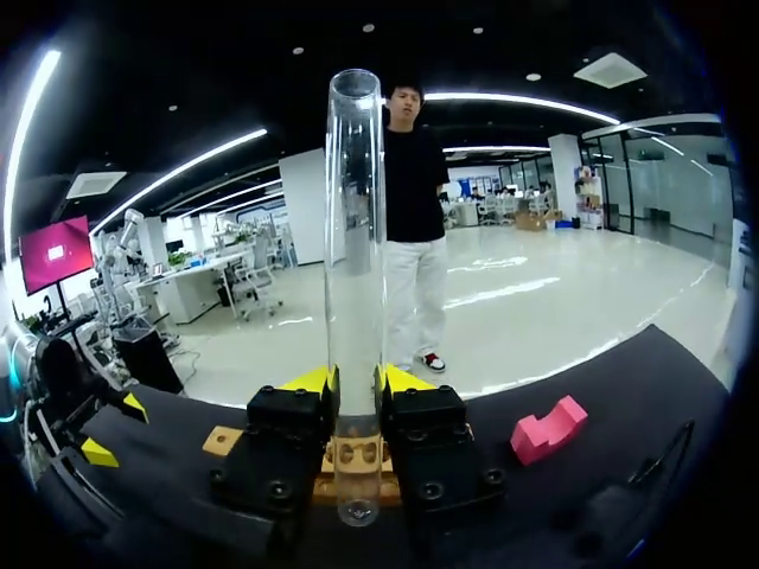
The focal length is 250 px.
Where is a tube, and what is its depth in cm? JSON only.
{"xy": [354, 231], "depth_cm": 8.5}
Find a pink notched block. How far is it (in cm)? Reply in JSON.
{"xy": [536, 438], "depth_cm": 15.8}
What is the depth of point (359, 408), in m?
0.085
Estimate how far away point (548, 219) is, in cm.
448.7
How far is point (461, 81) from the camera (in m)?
2.644
